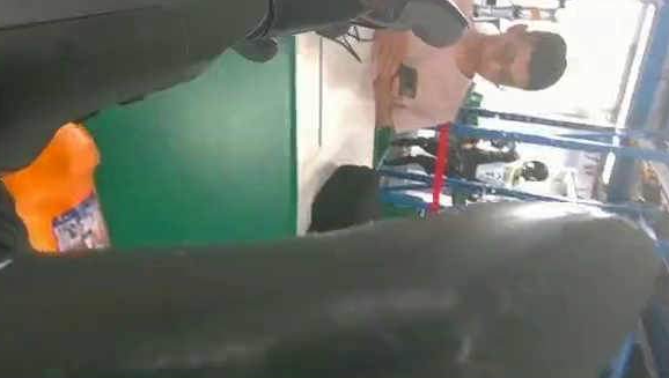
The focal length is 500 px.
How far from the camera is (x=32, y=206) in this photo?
332mm

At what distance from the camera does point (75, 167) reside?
0.351 meters

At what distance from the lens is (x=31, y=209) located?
33.2 centimetres

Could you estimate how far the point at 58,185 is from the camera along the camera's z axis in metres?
0.341

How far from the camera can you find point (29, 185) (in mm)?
324

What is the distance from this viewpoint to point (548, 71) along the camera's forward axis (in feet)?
4.317
